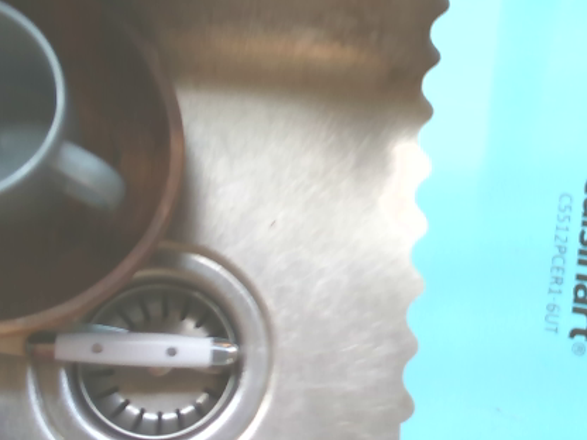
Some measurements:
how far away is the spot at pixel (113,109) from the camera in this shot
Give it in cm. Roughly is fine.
43 cm
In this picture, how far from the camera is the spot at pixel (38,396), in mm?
418 mm
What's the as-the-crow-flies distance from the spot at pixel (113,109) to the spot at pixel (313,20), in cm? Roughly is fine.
12 cm
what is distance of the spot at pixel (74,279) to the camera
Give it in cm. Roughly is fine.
41 cm
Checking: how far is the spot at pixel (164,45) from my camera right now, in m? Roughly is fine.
0.46 m
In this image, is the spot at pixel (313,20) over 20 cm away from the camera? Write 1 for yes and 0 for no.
1
